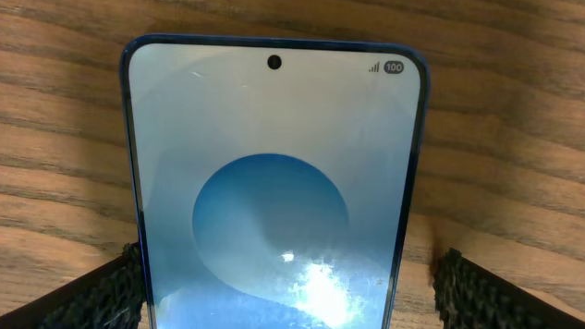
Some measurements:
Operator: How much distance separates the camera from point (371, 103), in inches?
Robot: 2.8 in or so.
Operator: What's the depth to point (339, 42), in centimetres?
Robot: It's roughly 7.1 cm from the lens.
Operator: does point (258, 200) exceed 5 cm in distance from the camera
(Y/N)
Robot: Y
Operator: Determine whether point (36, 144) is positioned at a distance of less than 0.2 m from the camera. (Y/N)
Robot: Y
